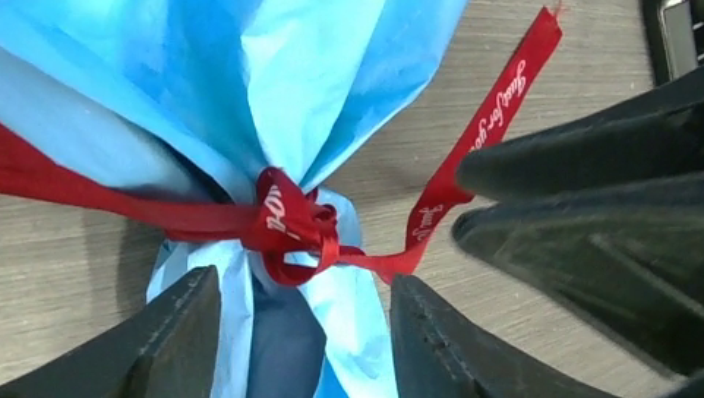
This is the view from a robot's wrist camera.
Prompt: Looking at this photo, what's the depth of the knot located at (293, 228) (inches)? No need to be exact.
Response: Close to 7 in.

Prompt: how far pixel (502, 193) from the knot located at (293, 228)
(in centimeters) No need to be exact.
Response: ~7 cm

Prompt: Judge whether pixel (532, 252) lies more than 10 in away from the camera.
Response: No.

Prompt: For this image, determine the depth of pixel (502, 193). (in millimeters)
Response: It's 214 mm away.

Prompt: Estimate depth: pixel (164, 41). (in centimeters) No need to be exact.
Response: That's 17 cm.

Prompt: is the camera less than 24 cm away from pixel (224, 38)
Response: Yes.

